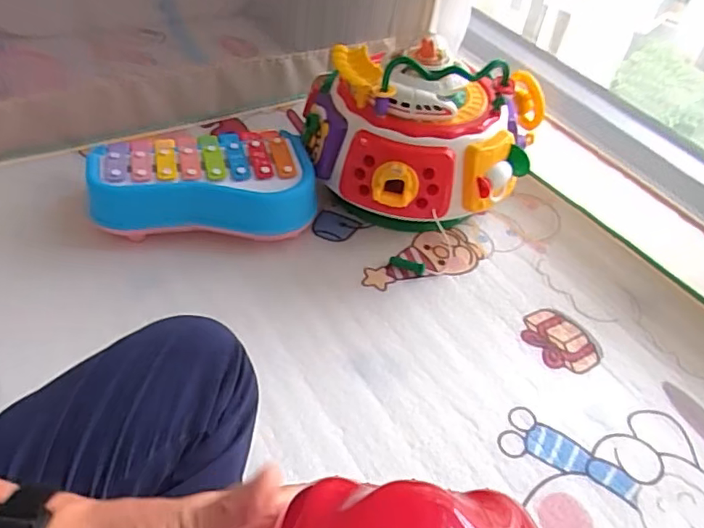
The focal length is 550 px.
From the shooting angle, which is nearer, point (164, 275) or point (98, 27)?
point (164, 275)

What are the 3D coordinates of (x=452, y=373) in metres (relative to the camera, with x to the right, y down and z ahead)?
(0.127, 0.139, 0.691)

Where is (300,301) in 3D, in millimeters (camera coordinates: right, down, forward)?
(-70, 50, 740)

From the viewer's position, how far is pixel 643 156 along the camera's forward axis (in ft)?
3.45

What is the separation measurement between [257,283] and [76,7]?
0.91m

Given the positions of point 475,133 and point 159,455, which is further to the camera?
point 475,133

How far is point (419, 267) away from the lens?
80.9cm

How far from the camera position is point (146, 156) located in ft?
2.56

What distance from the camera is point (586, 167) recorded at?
0.89 metres

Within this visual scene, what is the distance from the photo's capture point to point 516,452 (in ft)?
2.02

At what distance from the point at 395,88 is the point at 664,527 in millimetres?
604

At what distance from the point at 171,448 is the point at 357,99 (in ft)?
1.77

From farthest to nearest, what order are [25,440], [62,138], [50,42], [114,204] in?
[50,42] > [62,138] > [114,204] > [25,440]

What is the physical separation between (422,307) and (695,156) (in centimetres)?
65.1

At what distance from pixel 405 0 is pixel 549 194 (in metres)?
0.61

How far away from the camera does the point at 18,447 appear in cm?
38.9

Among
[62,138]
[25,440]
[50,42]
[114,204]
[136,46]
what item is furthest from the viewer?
[136,46]

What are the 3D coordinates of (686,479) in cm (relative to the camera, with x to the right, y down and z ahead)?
(37.3, 24.0, 61.3)

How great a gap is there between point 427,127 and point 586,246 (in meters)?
0.32

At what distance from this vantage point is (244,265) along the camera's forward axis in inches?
30.26

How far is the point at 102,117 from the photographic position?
37.38 inches

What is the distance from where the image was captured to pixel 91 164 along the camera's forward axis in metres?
0.75

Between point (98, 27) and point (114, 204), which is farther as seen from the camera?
point (98, 27)
